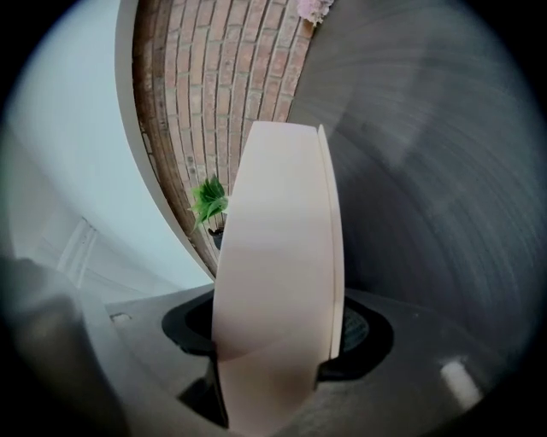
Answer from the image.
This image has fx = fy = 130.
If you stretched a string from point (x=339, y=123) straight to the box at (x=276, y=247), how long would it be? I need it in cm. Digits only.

21.4

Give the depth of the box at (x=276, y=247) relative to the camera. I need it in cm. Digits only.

6.6

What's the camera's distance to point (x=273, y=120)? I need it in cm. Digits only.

47.5

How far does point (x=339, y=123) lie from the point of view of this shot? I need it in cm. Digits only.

16.1

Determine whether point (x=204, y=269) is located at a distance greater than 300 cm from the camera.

No.

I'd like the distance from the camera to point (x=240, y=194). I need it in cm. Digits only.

7.7

